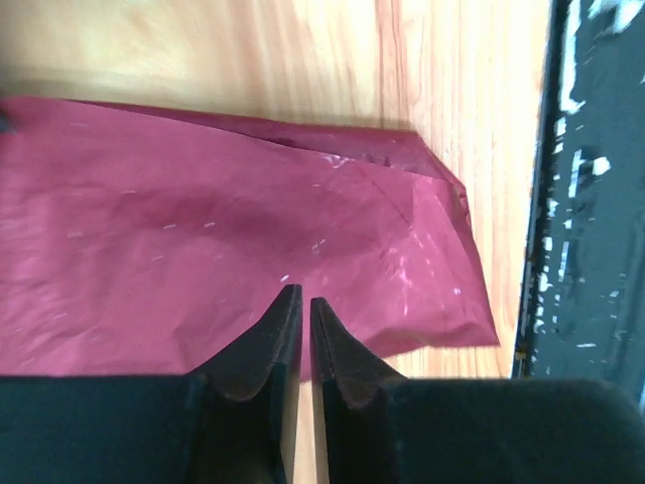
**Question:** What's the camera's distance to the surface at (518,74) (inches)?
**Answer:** The camera is 7.2 inches from the surface at (518,74).

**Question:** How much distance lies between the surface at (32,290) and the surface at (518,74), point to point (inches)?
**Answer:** I'd say 10.4 inches.

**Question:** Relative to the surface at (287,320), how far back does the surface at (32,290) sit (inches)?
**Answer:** 4.6 inches behind.

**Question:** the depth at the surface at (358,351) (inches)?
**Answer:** Roughly 3.7 inches.

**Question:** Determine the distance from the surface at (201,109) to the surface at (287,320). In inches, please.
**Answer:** They're about 4.9 inches apart.

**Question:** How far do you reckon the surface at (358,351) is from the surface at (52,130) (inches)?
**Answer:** Just about 7.2 inches.

